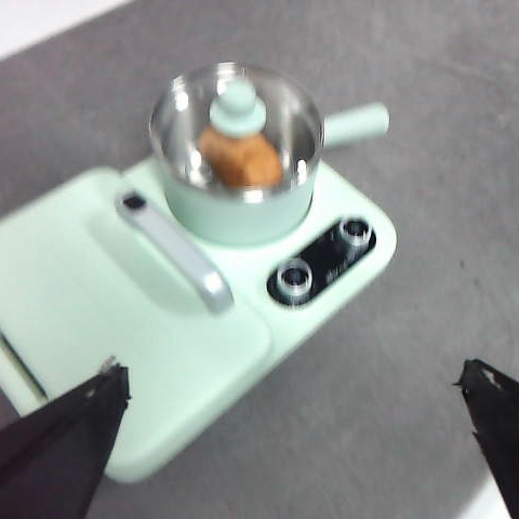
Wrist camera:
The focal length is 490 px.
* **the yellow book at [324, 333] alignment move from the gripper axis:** No yellow book in view.
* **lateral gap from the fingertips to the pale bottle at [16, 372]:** Not found.
* **orange-brown potato pixel:** [239, 157]
